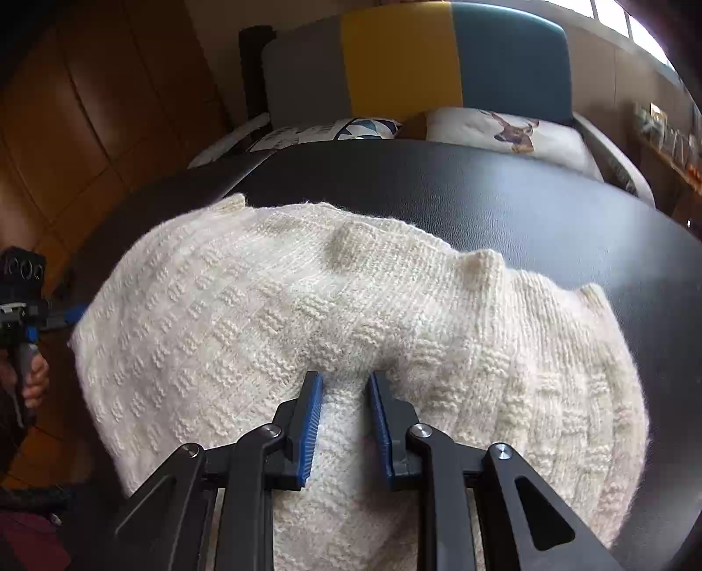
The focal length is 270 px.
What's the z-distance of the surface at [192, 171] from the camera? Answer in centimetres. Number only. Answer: 54.4
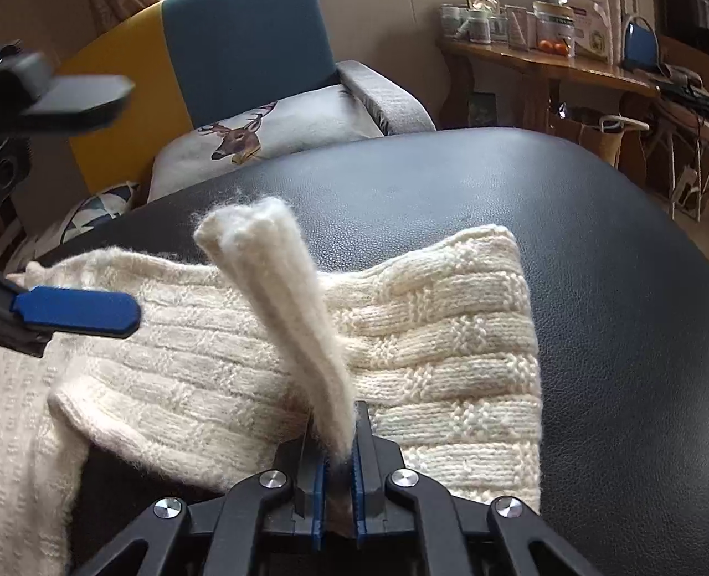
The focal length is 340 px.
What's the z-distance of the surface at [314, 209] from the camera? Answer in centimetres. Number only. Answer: 25.2
